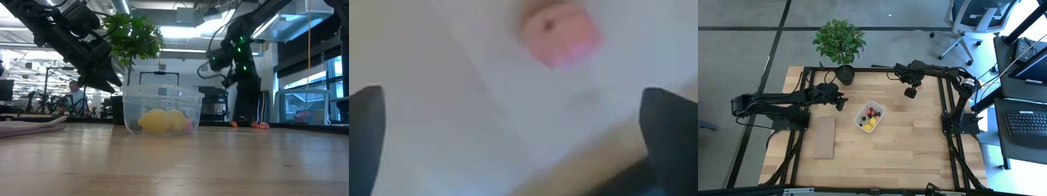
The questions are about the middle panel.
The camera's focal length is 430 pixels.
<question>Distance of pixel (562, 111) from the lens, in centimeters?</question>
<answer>Close to 22.6 centimeters.</answer>
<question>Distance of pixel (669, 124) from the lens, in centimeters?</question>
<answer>Close to 9.2 centimeters.</answer>
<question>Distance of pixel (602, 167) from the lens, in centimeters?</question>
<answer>Close to 27.0 centimeters.</answer>
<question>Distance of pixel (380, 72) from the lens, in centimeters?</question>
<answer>Close to 16.9 centimeters.</answer>
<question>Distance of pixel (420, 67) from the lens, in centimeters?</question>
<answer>Close to 17.5 centimeters.</answer>
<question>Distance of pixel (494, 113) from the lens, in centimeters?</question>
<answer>Close to 20.8 centimeters.</answer>
